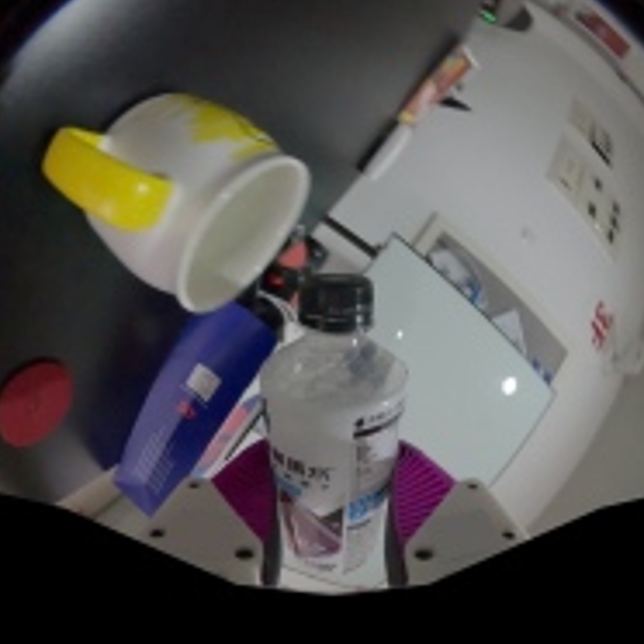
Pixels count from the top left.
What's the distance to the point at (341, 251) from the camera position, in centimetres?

It's 126.9 centimetres away.

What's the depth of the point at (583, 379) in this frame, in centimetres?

122.2 centimetres from the camera.

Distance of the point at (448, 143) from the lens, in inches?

That's 49.6 inches.

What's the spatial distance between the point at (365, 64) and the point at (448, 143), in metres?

They're about 1.368 metres apart.

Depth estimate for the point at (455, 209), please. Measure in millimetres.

Around 1261 millimetres.

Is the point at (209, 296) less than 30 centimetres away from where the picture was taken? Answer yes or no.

yes

